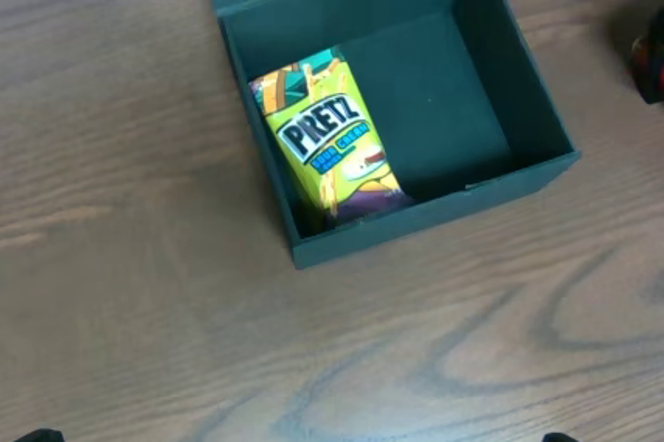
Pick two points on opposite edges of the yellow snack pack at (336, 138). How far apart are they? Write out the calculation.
Physical span ≈ 6.8 cm
Edge pixels: (289, 161), (371, 123)
Span in the image = √((371 − 289)² + (161 − 123)²) = 90 px
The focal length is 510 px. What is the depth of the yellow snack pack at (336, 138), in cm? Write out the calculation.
Distance from the camera = focal length × physical span ÷ span in the image = 510 × 6.8 ÷ 90 = 38.5 cm
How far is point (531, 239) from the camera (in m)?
0.40
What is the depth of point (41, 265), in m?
0.42
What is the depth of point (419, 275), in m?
0.40
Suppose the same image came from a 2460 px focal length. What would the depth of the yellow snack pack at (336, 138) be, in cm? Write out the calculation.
Distance from the camera = focal length × physical span ÷ span in the image = 2460 × 6.8 ÷ 90 = 185.9 cm
